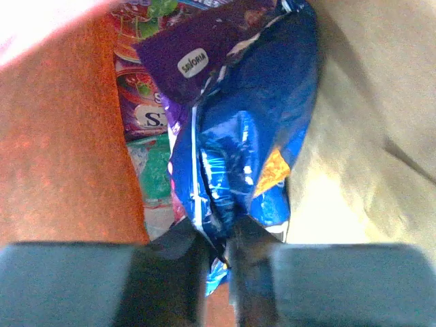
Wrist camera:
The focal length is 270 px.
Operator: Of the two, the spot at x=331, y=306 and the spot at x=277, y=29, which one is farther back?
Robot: The spot at x=277, y=29
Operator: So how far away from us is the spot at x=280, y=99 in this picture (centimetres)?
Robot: Approximately 11.3 centimetres
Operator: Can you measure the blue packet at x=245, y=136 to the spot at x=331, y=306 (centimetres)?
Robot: Approximately 7.5 centimetres
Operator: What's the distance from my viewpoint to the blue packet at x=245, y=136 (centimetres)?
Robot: Approximately 10.0 centimetres
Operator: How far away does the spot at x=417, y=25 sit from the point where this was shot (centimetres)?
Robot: Approximately 9.9 centimetres
